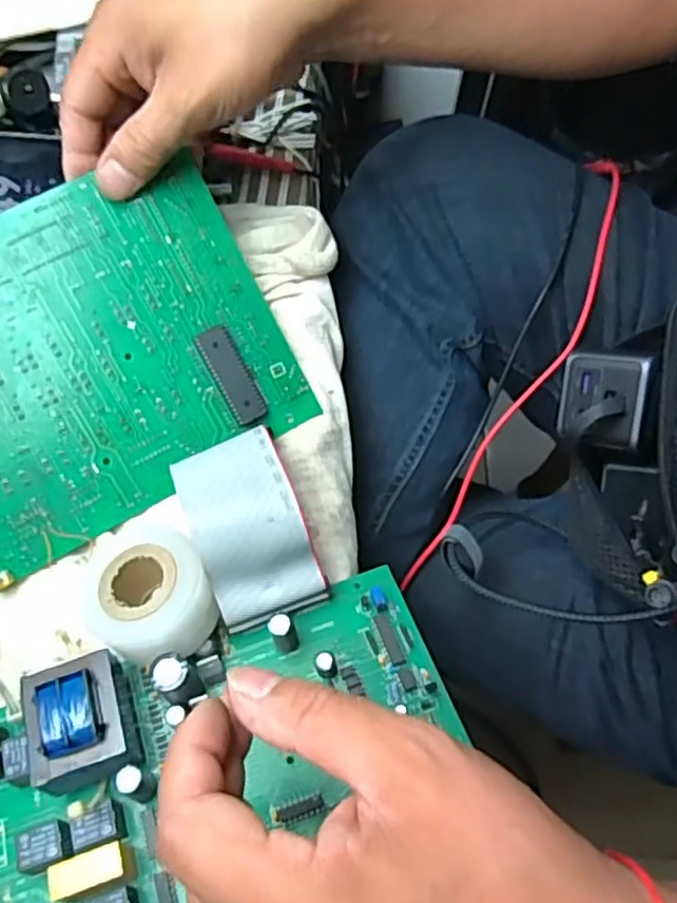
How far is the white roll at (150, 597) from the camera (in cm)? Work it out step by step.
Opposite edges: (145, 526), (145, 668)
Real size ≈ 6.7 cm
Apparent size = 668 − 526 = 142 px
Focal length ≈ 700 px
Distance from the camera = focal length × real size ÷ apparent size = 700 × 6.7 ÷ 142 = 33.0 cm
